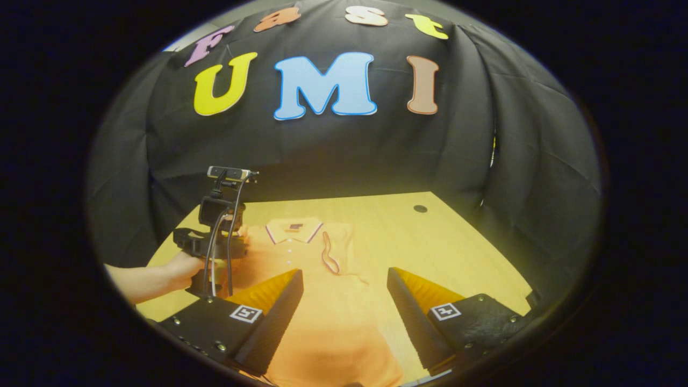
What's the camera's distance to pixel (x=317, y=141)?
559 millimetres

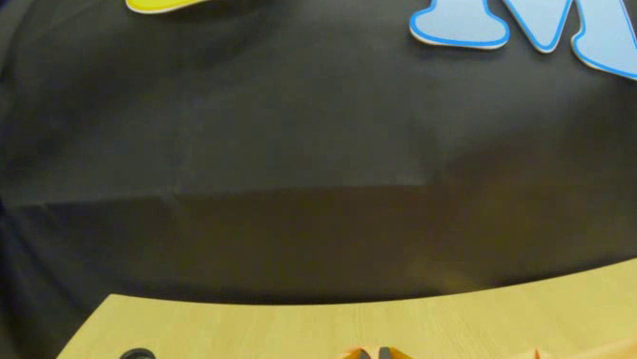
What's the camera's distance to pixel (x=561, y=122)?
290 millimetres

